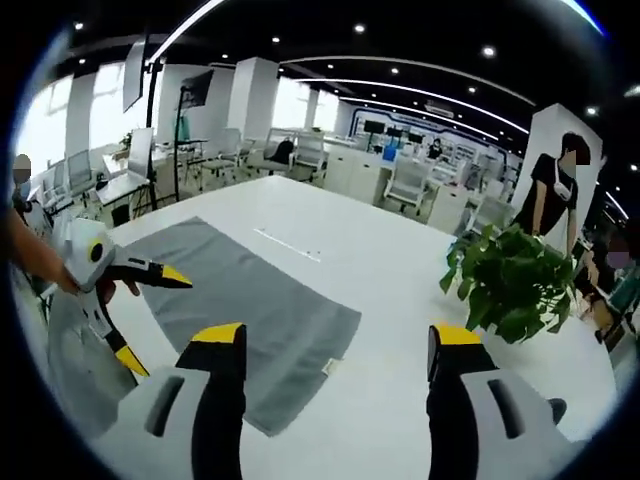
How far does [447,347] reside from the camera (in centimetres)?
7.3

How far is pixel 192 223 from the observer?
0.672m

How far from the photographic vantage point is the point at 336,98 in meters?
5.704

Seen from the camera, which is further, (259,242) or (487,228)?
(259,242)

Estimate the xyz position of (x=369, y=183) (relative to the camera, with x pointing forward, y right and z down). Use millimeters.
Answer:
(2763, 504, -674)

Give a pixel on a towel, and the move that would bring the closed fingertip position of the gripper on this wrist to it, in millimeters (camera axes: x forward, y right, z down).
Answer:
[250, 320], offset (270, -183, 128)

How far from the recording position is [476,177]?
264.2 cm

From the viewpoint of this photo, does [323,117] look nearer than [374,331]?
No

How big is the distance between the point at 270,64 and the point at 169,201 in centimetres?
371.4

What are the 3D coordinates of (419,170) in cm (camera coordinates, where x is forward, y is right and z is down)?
(241.5, 109.5, -79.2)

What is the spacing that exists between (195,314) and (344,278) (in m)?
0.395

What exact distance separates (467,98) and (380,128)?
2.557 metres

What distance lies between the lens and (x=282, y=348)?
0.358 m

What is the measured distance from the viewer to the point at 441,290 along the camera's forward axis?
0.586 metres

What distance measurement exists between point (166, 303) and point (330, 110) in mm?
6756

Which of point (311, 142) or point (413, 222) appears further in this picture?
point (311, 142)

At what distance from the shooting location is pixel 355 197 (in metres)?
2.931

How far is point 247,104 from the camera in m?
3.617
